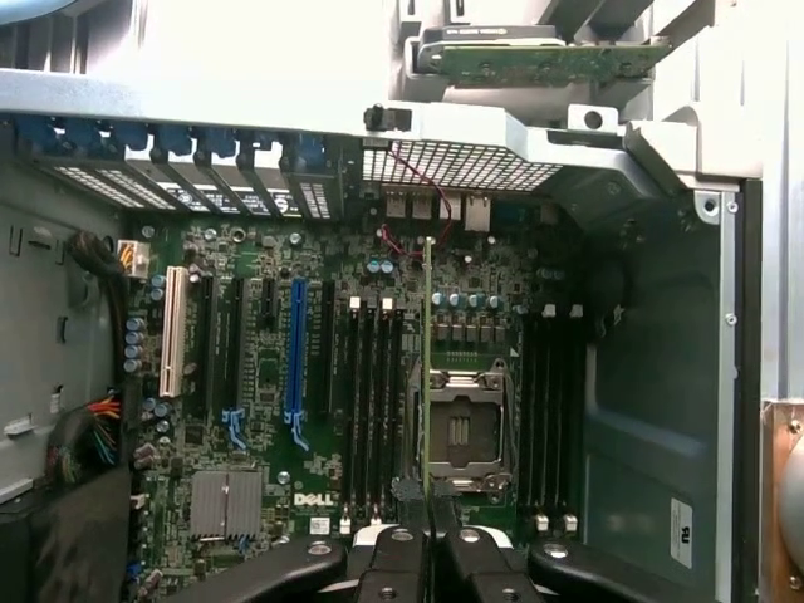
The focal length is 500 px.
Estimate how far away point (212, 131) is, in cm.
22.1
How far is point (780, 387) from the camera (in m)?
0.402
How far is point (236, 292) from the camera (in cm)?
33.6
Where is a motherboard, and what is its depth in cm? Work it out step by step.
Position in the image: (283, 383)
Edge pixels: (142, 405), (520, 399)
Size in pixels = √((520 - 142)² + (405 - 399)²) = 378 px
Actual size ≈ 26.0 cm
Depth = focal length · actual size / size in pixels = 500 · 26.0 / 378 = 34.4 cm
